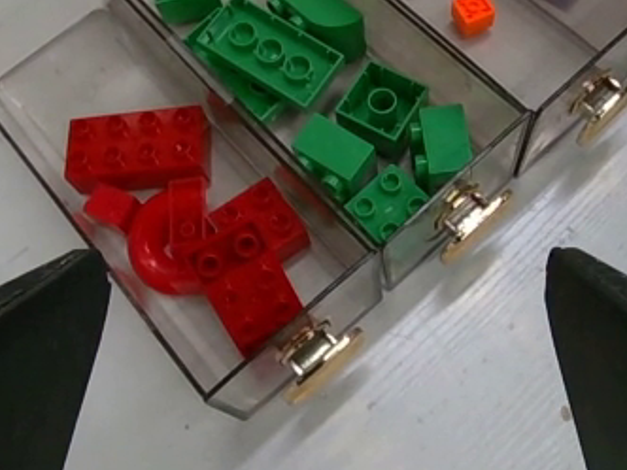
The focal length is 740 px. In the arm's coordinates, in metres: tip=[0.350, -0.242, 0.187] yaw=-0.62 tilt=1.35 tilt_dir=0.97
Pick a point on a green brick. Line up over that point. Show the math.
Green brick: pixel (337, 155)
Where the gripper would land: (372, 411)
Error right in the picture ≈ -0.011 m
Error up in the picture ≈ 0.099 m
Picture right, in the arm's axes = (cos(yaw), sin(yaw)) = (cos(-0.62), sin(-0.62)) = (0.814, -0.581)
Picture up, in the arm's axes = (-sin(yaw), cos(yaw)) = (0.581, 0.814)
Move = error right * picture right + error up * picture up = -0.011 * (0.814, -0.581) + 0.099 * (0.581, 0.814) = (0.049, 0.087) m
New position = tip + move = (0.350, -0.242) + (0.049, 0.087) = (0.399, -0.155) m
Length of the move = sqrt(0.049^2 + 0.087^2) = 0.100 m
Lined up to begin with (within 0.02 m)? 0.100 >= 0.02, so no
